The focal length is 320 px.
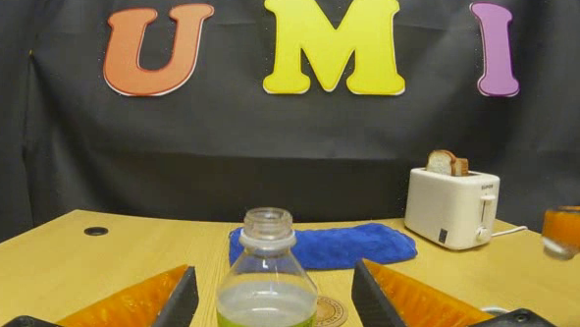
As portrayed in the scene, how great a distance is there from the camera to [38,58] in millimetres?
618

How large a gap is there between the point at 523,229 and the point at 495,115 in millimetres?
334

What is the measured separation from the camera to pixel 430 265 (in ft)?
1.459

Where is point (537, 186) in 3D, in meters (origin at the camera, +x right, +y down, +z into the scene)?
(0.667, 0.084, 0.651)

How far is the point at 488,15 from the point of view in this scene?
25.36 inches

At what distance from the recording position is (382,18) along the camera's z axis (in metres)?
0.668

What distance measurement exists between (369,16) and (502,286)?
0.693 meters

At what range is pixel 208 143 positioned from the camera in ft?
2.186

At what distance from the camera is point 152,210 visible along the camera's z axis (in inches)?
27.35

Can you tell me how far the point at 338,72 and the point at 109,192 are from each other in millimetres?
645

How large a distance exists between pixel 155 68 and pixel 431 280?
0.736m

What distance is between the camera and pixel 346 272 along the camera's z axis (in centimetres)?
44.2

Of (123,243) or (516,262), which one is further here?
(123,243)

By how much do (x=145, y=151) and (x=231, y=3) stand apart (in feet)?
1.483

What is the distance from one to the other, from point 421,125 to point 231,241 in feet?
1.671

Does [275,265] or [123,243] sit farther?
[123,243]

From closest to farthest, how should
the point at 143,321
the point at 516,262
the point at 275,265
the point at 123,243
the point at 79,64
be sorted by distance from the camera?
the point at 143,321
the point at 275,265
the point at 516,262
the point at 123,243
the point at 79,64

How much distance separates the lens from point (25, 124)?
62.4 cm

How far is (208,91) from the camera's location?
66.2 centimetres

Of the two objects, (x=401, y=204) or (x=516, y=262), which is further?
(x=401, y=204)

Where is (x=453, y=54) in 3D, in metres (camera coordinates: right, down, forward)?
(0.419, -0.301, 0.669)

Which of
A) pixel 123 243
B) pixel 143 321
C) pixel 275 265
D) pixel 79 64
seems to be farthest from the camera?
pixel 79 64

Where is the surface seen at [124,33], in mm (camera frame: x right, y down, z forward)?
(-417, -367, 649)
